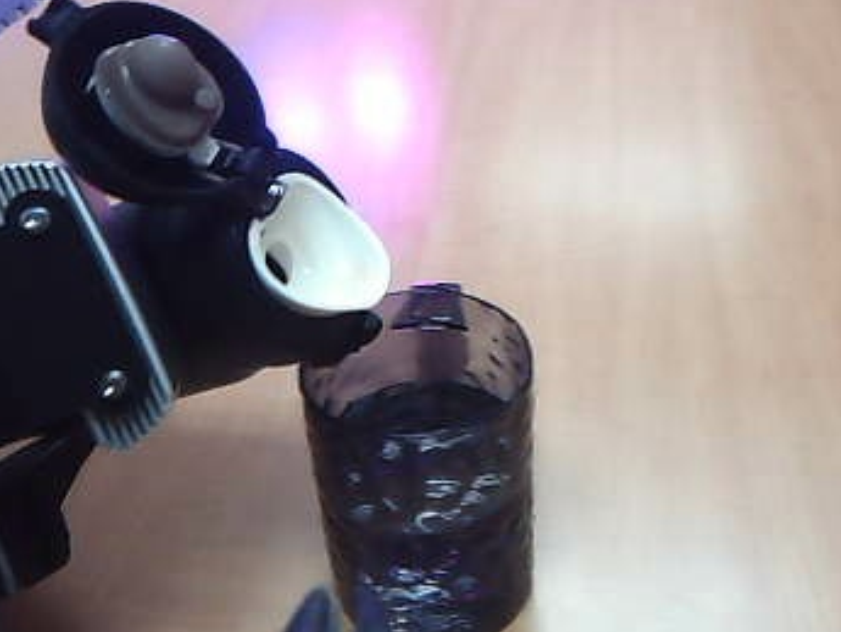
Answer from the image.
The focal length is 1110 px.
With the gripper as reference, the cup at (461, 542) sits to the right.
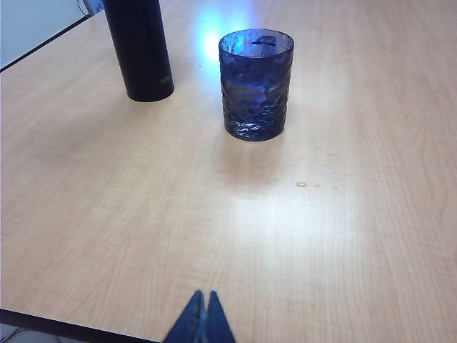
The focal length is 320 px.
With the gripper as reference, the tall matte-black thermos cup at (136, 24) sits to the left.
